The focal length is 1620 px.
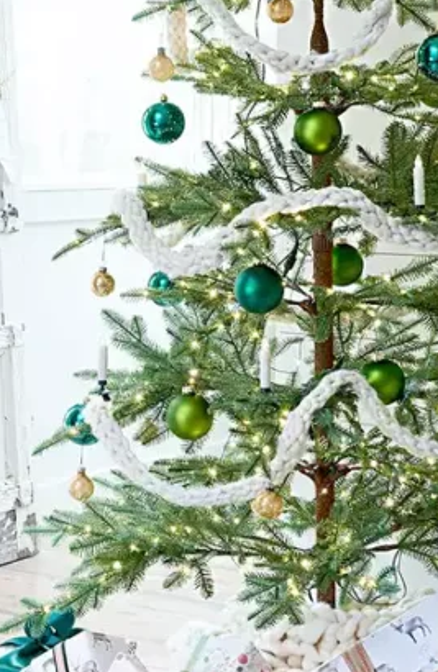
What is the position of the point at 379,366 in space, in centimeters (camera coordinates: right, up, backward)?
(25, -5, -250)

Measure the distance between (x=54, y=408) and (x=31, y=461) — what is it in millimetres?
186

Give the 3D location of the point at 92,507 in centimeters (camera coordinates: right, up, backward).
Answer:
(-21, -28, -271)

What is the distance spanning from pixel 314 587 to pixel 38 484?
2.02 metres

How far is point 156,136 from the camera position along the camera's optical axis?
2536 millimetres

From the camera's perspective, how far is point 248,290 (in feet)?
7.95

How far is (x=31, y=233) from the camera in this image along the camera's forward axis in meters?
4.55

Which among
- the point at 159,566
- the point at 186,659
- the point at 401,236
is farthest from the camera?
the point at 159,566

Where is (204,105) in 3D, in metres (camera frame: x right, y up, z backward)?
(-0.05, 0.77, -5.36)

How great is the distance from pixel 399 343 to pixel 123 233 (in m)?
0.49

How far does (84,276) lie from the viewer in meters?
4.79

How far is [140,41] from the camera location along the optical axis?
16.6ft

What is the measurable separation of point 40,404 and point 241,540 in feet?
6.46

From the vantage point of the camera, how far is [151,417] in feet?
8.95

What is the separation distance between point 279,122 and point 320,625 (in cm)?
83

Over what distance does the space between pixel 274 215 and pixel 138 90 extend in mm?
2597

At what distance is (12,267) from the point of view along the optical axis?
4.31 meters

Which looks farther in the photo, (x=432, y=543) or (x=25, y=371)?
(x=25, y=371)

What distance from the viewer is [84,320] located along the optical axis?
478cm

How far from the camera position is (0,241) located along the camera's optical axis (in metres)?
4.27

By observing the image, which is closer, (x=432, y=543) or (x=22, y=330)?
(x=432, y=543)

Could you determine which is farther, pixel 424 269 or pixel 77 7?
pixel 77 7

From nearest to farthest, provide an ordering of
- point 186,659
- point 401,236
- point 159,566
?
point 401,236
point 186,659
point 159,566
